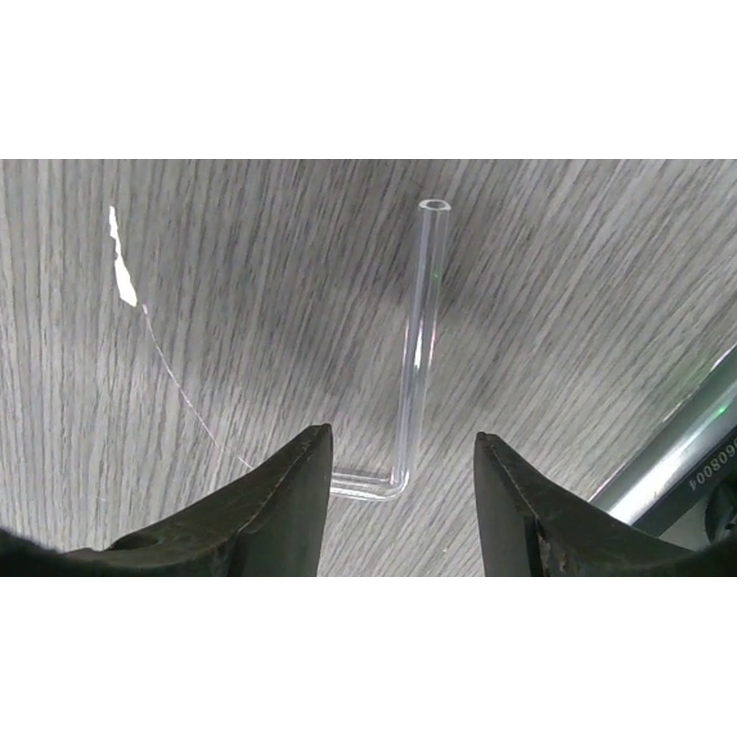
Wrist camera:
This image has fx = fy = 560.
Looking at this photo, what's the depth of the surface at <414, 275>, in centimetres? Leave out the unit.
13.6
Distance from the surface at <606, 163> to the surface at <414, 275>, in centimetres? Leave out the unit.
4.9
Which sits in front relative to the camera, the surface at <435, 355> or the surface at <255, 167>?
surface at <255, 167>
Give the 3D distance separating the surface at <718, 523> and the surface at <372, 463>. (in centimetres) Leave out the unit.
10.4
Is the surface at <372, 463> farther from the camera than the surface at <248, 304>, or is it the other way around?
surface at <372, 463>
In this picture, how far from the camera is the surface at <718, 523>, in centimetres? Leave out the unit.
15.2
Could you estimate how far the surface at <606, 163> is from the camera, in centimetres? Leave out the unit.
11.4
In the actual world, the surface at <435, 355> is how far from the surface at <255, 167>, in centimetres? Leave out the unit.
6.3
